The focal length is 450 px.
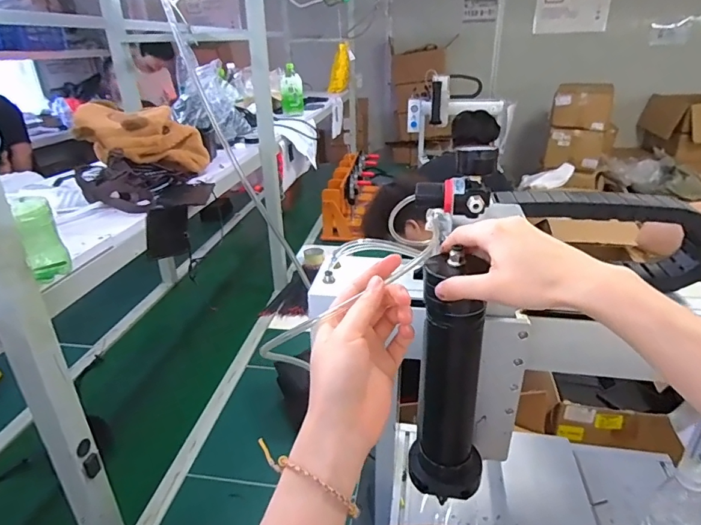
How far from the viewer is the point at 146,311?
5.488 feet

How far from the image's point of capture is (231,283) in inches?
81.06

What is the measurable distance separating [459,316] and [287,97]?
1.978 metres

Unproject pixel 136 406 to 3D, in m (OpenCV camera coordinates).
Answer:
(-0.643, 0.433, 1.358)

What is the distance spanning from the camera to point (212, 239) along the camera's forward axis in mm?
2329

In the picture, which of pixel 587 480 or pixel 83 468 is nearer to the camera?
pixel 83 468

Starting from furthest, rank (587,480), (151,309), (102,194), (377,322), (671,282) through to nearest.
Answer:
(151,309) > (102,194) > (587,480) > (671,282) > (377,322)

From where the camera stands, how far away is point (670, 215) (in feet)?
1.794

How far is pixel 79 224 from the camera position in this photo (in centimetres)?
82.1

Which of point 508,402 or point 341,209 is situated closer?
point 508,402

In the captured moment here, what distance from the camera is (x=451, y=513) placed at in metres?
0.701

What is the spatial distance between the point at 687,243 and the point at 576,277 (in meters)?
0.377

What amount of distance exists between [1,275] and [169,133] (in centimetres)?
61.5

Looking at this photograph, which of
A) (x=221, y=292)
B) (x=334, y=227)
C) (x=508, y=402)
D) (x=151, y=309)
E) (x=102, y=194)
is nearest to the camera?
(x=508, y=402)

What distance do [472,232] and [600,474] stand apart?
0.613m

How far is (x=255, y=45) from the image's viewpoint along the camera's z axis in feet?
4.562

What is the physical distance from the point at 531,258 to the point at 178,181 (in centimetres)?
92.3

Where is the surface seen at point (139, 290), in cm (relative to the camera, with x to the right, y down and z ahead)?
(-80.9, 10.7, 173.1)

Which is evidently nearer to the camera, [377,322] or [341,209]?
[377,322]

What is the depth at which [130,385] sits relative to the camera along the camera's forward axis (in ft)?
4.586

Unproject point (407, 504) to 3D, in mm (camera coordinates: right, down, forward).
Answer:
(90, 385, 716)

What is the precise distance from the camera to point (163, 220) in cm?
91.7

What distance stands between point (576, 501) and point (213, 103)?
4.785ft
